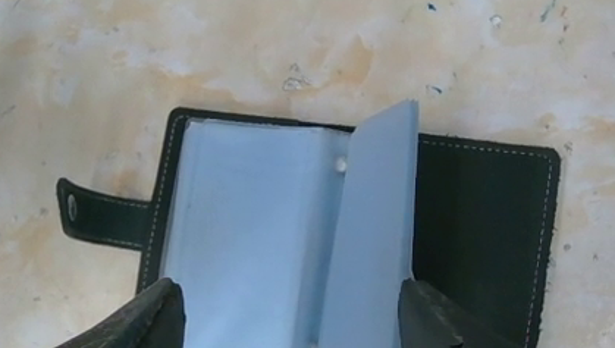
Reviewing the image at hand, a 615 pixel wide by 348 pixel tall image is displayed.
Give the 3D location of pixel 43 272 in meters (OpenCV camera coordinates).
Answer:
(-0.117, 0.044, 0.280)

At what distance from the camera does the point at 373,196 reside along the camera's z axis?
0.20 metres

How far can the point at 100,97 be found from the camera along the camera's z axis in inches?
11.32

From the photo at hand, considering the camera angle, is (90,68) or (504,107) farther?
(90,68)

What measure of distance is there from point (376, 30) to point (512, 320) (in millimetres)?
125

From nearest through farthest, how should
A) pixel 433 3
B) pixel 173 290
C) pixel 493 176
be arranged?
1. pixel 173 290
2. pixel 493 176
3. pixel 433 3

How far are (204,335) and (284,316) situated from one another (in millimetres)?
33

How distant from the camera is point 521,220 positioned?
230 mm

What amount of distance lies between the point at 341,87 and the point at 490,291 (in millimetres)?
99

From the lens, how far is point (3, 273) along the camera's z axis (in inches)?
11.20

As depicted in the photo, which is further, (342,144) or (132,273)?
(132,273)

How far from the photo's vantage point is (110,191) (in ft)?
0.91

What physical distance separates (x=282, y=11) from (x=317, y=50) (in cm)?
2.4

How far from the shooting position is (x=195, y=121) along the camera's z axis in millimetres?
263

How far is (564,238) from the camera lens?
0.23 m

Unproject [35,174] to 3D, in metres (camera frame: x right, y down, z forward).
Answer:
(-0.124, 0.000, 0.289)

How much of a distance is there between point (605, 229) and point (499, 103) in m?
0.06

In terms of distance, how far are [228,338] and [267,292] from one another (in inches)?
0.93

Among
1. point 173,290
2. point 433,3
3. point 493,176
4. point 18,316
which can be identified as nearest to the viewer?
point 173,290

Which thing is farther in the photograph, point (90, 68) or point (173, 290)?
point (90, 68)

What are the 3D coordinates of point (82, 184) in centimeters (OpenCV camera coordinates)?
(-10.0, 0.5, 28.2)

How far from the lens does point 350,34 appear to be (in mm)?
263

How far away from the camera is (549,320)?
0.739 feet
